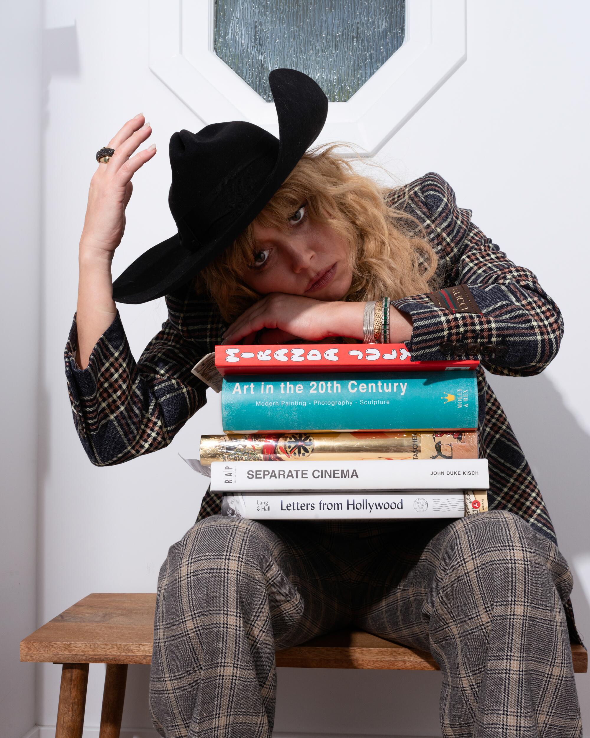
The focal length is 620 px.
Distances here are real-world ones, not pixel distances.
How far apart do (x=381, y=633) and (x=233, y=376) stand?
0.43m

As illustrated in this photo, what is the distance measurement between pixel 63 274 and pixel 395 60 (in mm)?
871

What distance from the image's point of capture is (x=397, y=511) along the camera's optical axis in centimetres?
72

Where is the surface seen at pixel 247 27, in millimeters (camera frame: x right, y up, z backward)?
(-108, 781, -1416)

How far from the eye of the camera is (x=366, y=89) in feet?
4.47

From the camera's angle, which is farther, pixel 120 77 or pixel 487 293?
pixel 120 77

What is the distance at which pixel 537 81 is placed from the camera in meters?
1.32

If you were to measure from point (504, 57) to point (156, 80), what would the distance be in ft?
2.47

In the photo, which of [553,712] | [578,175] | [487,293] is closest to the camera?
[553,712]

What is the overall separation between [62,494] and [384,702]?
84 centimetres

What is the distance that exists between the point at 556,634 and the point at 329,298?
51cm

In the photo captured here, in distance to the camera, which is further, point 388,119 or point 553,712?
point 388,119

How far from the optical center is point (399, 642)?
0.85 meters

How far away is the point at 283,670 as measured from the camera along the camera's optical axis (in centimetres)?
135

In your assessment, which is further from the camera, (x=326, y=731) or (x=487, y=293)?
(x=326, y=731)

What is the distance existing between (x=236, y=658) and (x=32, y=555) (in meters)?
0.94

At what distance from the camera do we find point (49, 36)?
139 cm

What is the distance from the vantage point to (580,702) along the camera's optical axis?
1333mm

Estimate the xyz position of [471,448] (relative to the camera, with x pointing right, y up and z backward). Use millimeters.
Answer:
(209, -93, -731)

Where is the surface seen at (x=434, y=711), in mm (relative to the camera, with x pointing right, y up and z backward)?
(302, -740, -1336)

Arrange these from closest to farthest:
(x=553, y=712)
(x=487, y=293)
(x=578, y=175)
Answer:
1. (x=553, y=712)
2. (x=487, y=293)
3. (x=578, y=175)

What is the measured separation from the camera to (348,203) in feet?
3.03

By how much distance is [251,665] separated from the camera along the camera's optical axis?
61 centimetres
